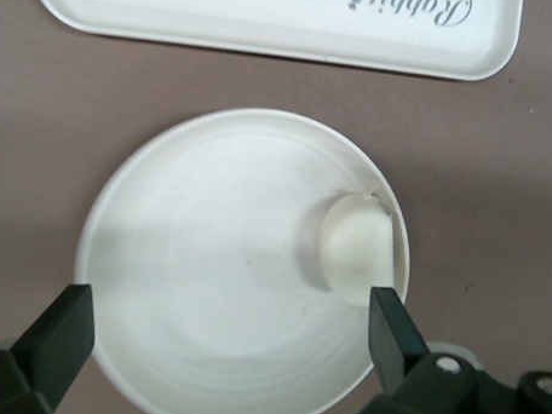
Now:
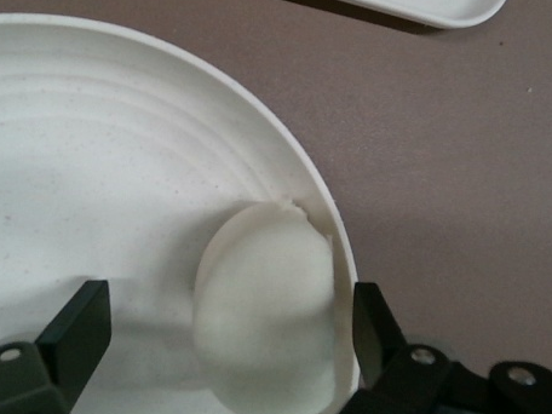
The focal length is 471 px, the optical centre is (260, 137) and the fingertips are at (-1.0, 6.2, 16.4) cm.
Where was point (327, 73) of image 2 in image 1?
[391, 113]
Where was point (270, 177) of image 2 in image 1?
[358, 179]
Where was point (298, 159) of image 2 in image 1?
[374, 172]
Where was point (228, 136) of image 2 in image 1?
[333, 157]
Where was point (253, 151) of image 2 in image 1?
[348, 166]
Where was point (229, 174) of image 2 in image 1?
[334, 177]
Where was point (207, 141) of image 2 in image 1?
[322, 160]
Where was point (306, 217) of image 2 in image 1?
[379, 201]
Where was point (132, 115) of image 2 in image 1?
[282, 149]
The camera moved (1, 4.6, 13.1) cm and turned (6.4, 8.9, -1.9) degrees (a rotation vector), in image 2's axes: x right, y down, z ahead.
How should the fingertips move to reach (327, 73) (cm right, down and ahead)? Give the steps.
Same point in image 1: (391, 113)
Lens distortion: small
Corrected for the turn = (391, 113) rotated by (-6.4, -8.9, 1.9) degrees = (315, 169)
Disparity in y = 169 − 73 = 96 px
Pixels from centre = 169 − 137 = 32 px
Depth = (focal length × move down − pixels from centre × move ahead) ÷ disparity = (471 × 4.6 − 32 × 13.1) ÷ 96 = (2166.6 − 419.2) ÷ 96 = 1747.4 ÷ 96 = 18.2 cm
Right of the camera = (x − centre x) × depth ÷ focal length = (327 − 260) × 18.2 ÷ 471 = 2.6 cm
Down from the camera = (y − centre y) × depth ÷ focal length = (73 − 137) × 18.2 ÷ 471 = -2.5 cm
From the fingertips = (right, down, depth) − fingertips = (2.6, -2.5, 18.2) − (-1.0, 6.2, 16.4) = (3.6, -8.7, 1.8) cm
If I closed now, would that point be between the fingertips? no
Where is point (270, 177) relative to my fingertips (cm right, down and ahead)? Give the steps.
Same point in image 1: (358, 179)
Lens distortion: small
Corrected for the turn = (358, 179) rotated by (-6.4, -8.9, 1.9) degrees = (282, 234)
Disparity in y = 234 − 177 = 57 px
Pixels from centre = 234 − 137 = 97 px
Depth = (focal length × move down − pixels from centre × move ahead) ÷ disparity = (471 × 4.6 − 97 × 13.1) ÷ 57 = (2166.6 − 1270.7) ÷ 57 = 895.9 ÷ 57 = 15.7 cm
Right of the camera = (x − centre x) × depth ÷ focal length = (270 − 260) × 15.7 ÷ 471 = 0.3 cm
Down from the camera = (y − centre y) × depth ÷ focal length = (177 − 137) × 15.7 ÷ 471 = 1.3 cm
From the fingertips = (right, down, depth) − fingertips = (0.3, 1.3, 15.7) − (-1.0, 6.2, 16.4) = (1.3, -4.9, -0.7) cm
If I closed now, would that point be between the fingertips? no
